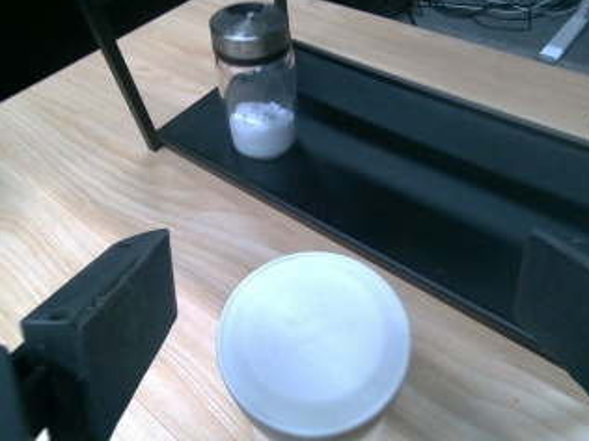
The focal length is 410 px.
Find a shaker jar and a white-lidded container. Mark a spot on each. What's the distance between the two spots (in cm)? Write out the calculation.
Shaker jar: at (248, 26), depth ≈ 26.4 cm
White-lidded container: at (315, 324), depth ≈ 11.6 cm
Offset across the image ≈ 16.2 cm
Depth offset = 26.4 − 11.6 = 14.8 cm
Total distance = √(offset across the image² + depth offset²) = √(16.2² + 14.8²) = 21.9 cm
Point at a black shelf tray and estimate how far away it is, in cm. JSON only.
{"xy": [425, 177], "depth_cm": 31.7}
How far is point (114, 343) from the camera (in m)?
0.067
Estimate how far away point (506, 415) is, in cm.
21.8
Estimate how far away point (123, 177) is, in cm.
35.1
